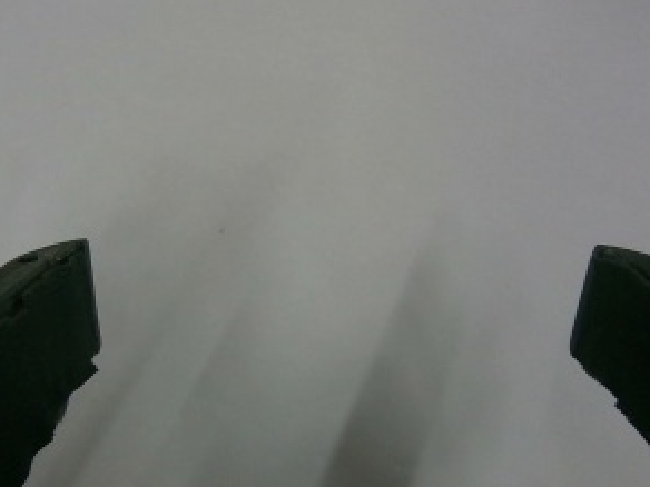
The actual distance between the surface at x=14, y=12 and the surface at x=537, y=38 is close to 210 mm.
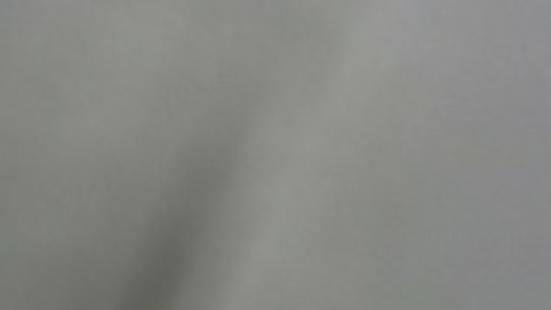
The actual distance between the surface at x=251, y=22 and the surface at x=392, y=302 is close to 89 mm.
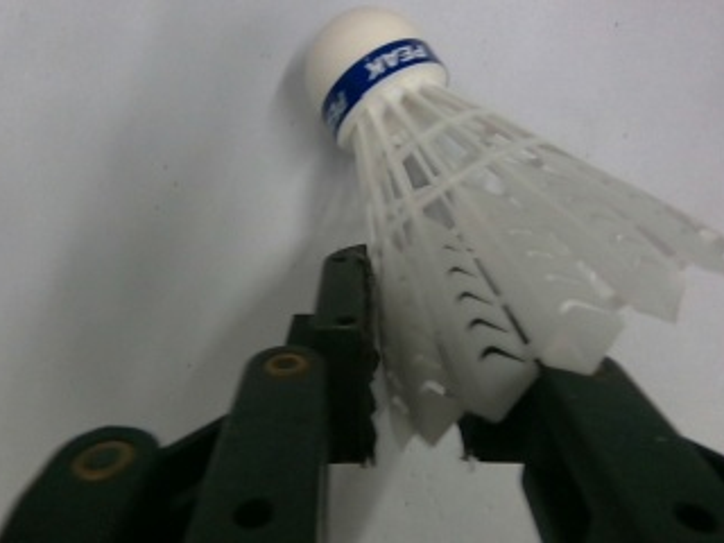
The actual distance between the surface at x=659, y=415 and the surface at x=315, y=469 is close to 43 mm.
